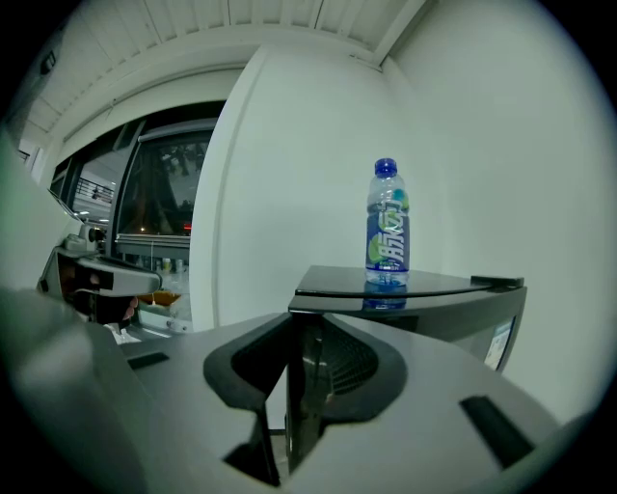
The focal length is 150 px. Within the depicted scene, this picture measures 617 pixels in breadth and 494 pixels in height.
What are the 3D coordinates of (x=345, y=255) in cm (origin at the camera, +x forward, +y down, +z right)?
(54.0, 4.4, 13.4)

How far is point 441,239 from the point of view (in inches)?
20.45

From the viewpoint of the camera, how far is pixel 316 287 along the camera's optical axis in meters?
0.161

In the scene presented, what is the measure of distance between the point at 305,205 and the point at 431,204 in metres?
0.600

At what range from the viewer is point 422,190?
23.75 inches

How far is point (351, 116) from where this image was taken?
591 millimetres

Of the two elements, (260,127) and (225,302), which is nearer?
(225,302)

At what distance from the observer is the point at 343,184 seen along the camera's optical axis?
1.822ft

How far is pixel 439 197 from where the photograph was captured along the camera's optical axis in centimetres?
52.7

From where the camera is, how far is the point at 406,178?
623mm

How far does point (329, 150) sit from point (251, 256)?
53.1 centimetres

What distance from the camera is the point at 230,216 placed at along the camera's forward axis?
476mm

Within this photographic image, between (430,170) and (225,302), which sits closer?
(225,302)

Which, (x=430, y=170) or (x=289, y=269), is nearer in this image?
(x=289, y=269)

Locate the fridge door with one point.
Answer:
(305,386)

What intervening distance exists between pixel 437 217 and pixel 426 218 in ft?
0.174

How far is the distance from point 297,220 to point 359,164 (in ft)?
1.233

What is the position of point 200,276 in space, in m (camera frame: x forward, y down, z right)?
(0.430, 0.115, -0.384)
